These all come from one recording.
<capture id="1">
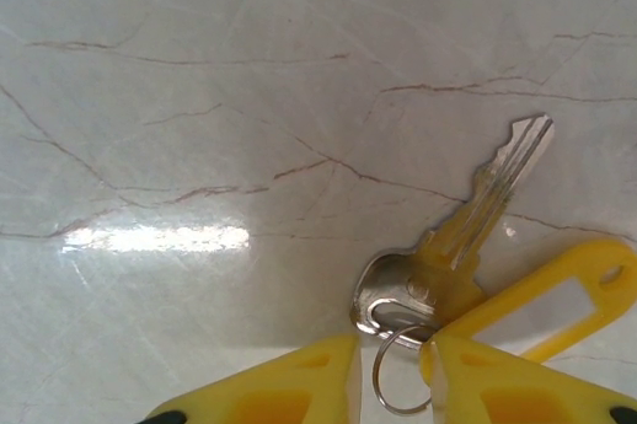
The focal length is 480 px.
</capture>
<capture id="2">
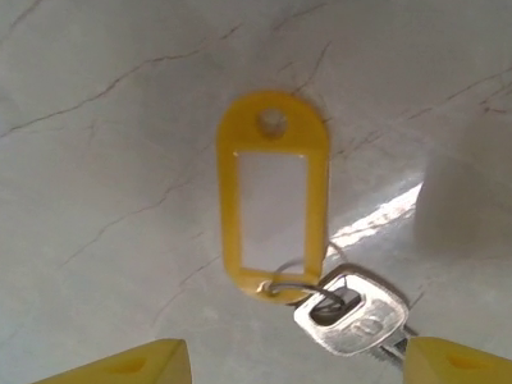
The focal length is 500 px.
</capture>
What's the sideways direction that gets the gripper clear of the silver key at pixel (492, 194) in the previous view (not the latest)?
Left

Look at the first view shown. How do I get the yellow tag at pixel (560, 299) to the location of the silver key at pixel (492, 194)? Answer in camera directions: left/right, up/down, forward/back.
Left: 1.6 centimeters / up: 2.1 centimeters / back: 1.1 centimeters

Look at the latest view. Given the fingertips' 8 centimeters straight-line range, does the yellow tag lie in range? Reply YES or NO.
YES

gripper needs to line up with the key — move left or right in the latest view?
Right

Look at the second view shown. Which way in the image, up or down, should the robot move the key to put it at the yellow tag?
Up

